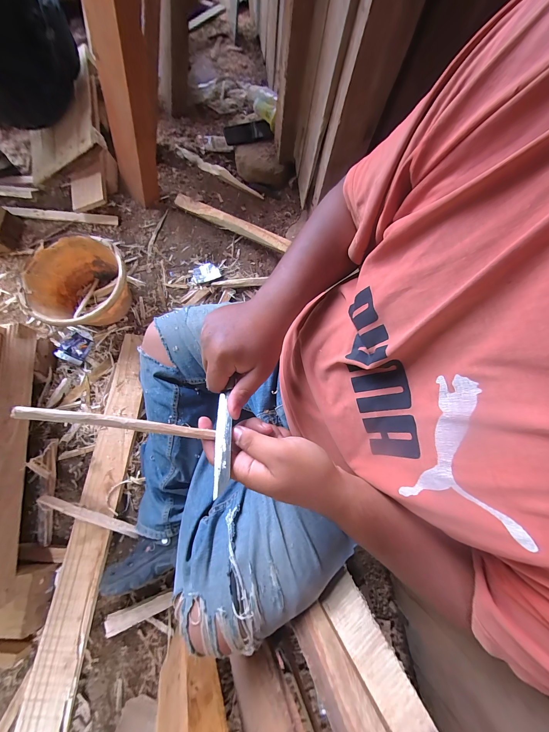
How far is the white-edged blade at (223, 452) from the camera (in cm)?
27.2
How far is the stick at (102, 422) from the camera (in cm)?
24.3
